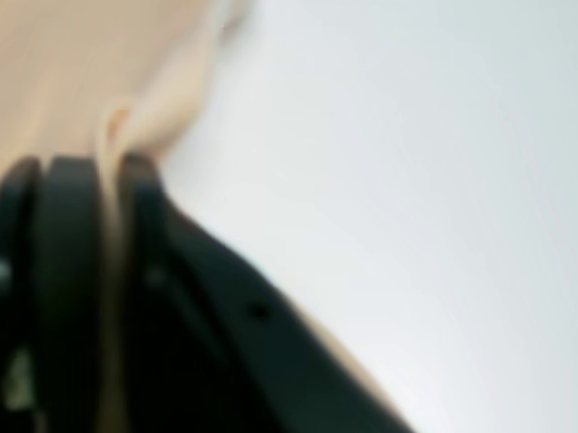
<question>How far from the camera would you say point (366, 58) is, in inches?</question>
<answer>7.6 inches, roughly.</answer>
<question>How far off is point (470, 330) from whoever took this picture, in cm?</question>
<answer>Point (470, 330) sits about 18.1 centimetres away.</answer>
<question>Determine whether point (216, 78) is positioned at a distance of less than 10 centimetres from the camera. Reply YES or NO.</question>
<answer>NO</answer>
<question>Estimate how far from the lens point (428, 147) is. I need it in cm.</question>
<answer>Approximately 18.9 centimetres.</answer>
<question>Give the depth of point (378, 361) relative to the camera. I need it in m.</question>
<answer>About 0.178 metres from the camera.</answer>
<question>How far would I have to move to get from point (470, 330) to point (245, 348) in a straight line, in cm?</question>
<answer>Around 11.4 centimetres, point to point.</answer>
